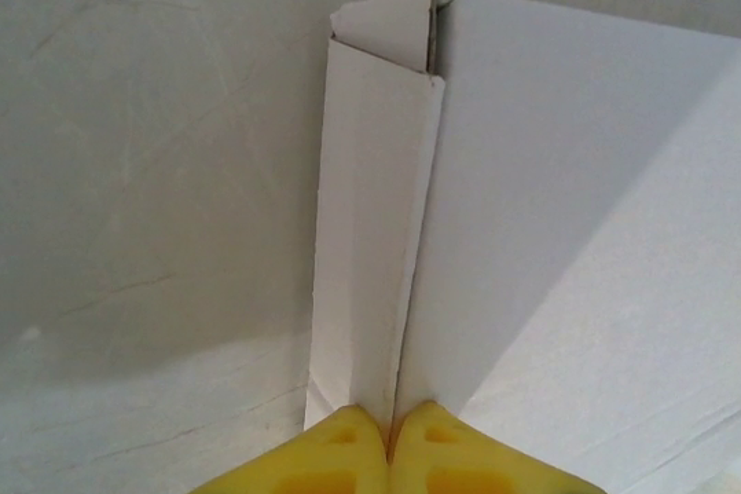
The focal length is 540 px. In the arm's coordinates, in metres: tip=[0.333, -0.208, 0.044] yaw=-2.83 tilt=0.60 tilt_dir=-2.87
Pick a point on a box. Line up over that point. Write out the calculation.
Box: pixel (575, 216)
Spot straight below the gripper: (341, 385)
Gap right in the picture ≈ 0.037 m
Gap up in the picture ≈ 0.034 m
Picture right, in the arm's axes = (cos(yaw), sin(yaw)) = (cos(-2.83), sin(-2.83)) = (-0.952, -0.307)
Picture up, in the arm's axes = (-sin(yaw), cos(yaw)) = (0.307, -0.952)
Move = gap right × picture right + gap up × picture up = 0.037 × (-0.952, -0.307) + 0.034 × (0.307, -0.952) = (-0.025, -0.044) m
Goal = tip + move = (0.333, -0.208) + (-0.025, -0.044) = (0.308, -0.252) m
Distance to move = √((-0.025)² + (-0.044)²) = 0.051 m
Lined up to begin with (within 0.02 m)? 0.051 ≥ 0.02, so no
